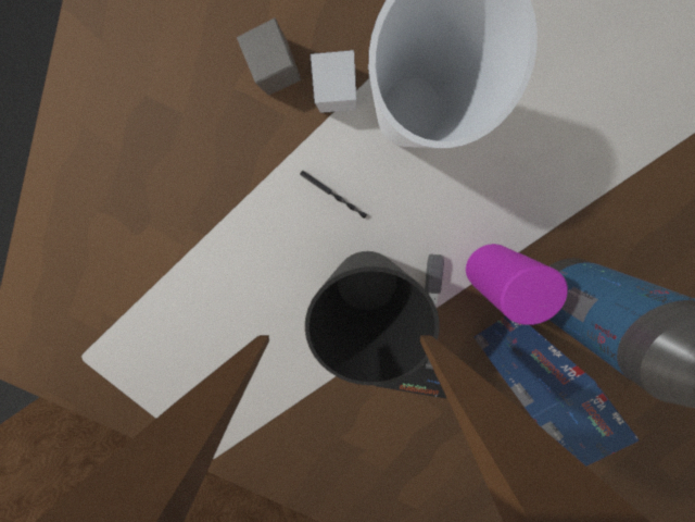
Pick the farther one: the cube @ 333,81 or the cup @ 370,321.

cup

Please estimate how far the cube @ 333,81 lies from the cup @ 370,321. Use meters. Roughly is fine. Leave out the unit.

0.20

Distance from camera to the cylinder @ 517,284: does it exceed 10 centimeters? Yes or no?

Yes.

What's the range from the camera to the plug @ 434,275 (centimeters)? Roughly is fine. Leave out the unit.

25

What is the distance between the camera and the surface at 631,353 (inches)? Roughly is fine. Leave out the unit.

7

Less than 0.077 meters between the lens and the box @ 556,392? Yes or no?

No.

